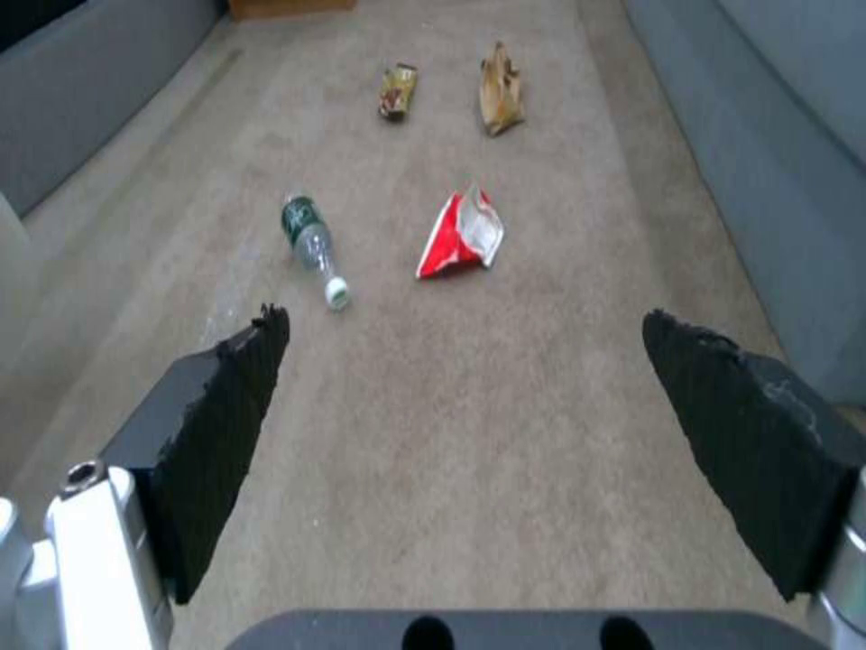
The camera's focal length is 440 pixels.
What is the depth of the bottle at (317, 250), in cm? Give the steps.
Actual span ≈ 4.6 cm
Opposite edges: (301, 258), (331, 245)
Span in the image = √((331 − 301)² + (258 − 245)²) = 33 px
Distance = focal length × actual span ÷ span in the image = 440 × 4.6 ÷ 33 = 61.3 cm
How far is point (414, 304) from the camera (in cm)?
60.6
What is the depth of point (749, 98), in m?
0.563
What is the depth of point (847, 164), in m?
0.407
